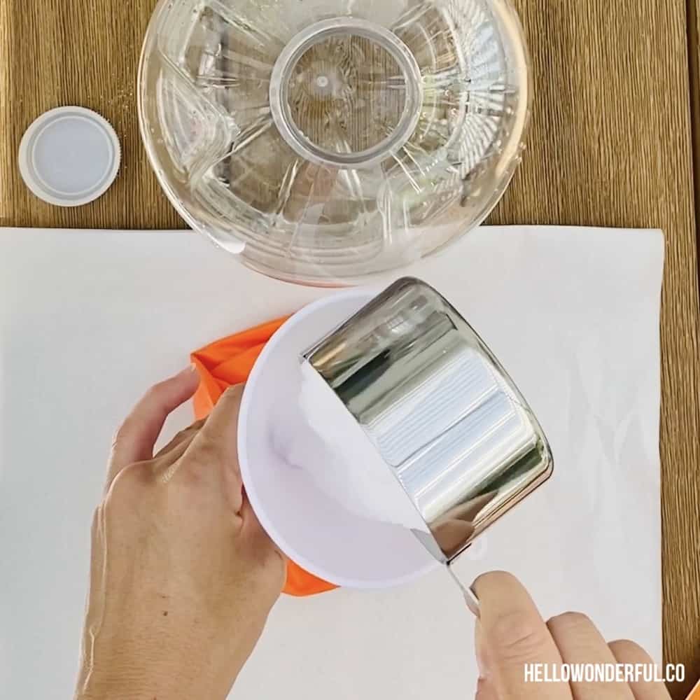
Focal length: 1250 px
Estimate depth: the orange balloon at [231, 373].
Approx. 49.6 centimetres
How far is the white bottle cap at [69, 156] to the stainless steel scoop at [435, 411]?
Approx. 19.4 centimetres
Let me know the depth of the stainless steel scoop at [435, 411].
Approx. 38.2 centimetres
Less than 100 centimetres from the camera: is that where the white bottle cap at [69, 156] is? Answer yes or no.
Yes
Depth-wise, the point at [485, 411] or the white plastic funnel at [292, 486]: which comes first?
The point at [485, 411]
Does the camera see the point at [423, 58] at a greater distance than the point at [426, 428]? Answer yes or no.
Yes
